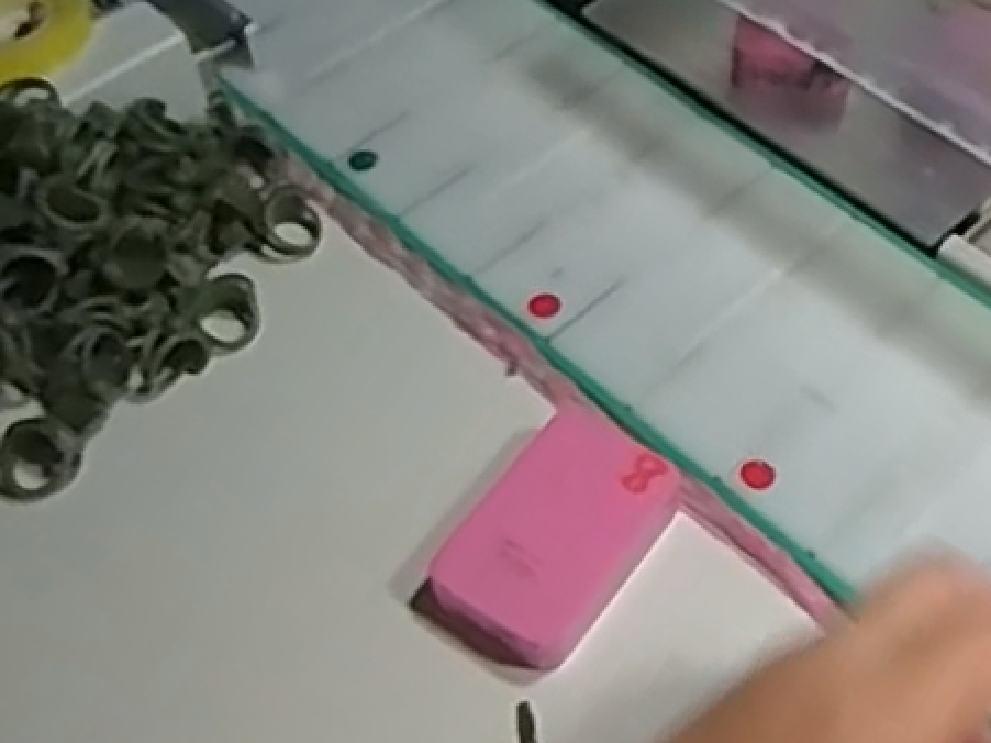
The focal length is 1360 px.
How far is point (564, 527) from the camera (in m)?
0.40
